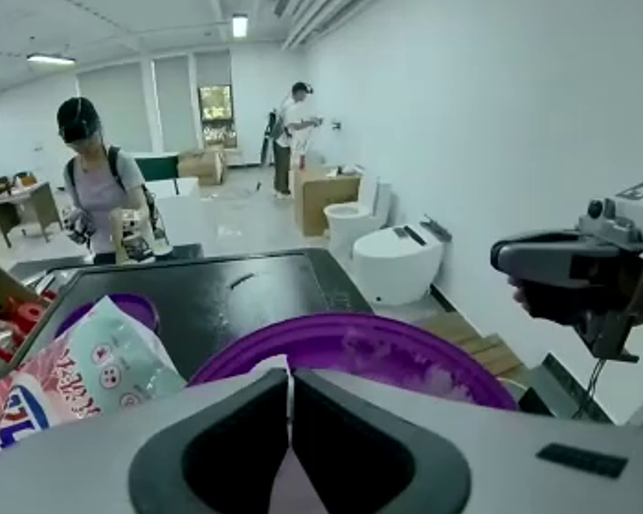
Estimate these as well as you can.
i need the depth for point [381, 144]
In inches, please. 106.1
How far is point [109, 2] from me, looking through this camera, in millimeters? 1872
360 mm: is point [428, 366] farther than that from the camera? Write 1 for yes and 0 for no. 0
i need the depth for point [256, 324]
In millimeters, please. 382
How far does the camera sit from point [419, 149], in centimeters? 213.9
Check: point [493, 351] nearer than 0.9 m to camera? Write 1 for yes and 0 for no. 0
